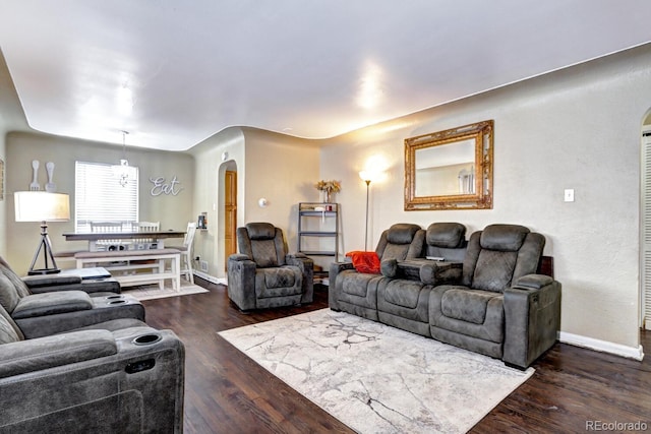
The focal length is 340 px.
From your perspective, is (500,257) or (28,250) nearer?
(500,257)

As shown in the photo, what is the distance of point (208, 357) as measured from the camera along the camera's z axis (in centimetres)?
283

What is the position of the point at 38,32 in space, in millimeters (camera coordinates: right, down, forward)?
(-2048, -1319, 2414)

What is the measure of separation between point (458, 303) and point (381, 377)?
984 mm

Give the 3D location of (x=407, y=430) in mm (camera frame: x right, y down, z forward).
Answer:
(448, 1168, 1852)

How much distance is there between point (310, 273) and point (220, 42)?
297cm

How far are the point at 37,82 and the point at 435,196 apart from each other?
449 cm

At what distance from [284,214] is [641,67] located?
461 cm

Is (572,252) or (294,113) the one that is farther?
(294,113)

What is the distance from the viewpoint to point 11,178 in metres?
5.39

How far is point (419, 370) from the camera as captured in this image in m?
2.58

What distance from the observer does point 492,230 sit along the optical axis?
11.5 ft

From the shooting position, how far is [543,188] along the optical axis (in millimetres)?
3447

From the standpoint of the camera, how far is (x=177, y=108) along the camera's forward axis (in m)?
4.09

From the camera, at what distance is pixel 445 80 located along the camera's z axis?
319cm

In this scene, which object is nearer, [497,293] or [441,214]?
[497,293]

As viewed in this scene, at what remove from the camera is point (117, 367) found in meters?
1.26

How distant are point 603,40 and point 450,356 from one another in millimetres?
2659

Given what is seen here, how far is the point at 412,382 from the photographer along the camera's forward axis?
2.39m

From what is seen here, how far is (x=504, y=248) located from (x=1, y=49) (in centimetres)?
470

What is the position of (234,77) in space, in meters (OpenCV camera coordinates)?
(-0.86, -1.31, 3.18)

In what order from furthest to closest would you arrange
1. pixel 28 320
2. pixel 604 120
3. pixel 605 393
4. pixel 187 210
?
pixel 187 210 > pixel 604 120 > pixel 605 393 > pixel 28 320

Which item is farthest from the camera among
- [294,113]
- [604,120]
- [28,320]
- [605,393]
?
[294,113]
